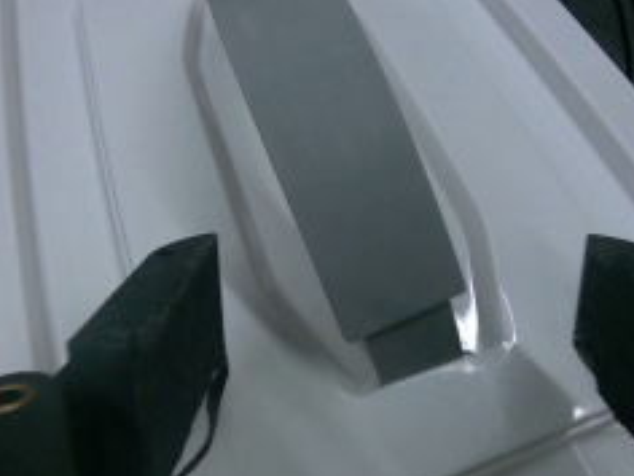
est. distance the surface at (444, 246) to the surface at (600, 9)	1527 millimetres
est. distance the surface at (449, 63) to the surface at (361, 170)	90 millimetres
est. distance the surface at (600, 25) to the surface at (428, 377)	1481 millimetres
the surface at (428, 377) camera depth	140 millimetres
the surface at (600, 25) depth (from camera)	1352 millimetres
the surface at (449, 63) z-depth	201 millimetres
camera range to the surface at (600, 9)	1384 millimetres
